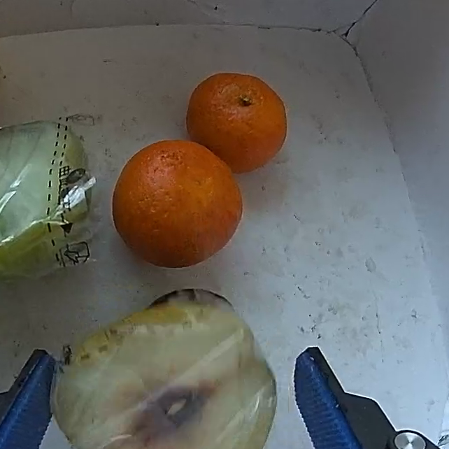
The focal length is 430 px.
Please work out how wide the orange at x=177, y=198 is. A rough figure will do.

I'd say 4 centimetres.

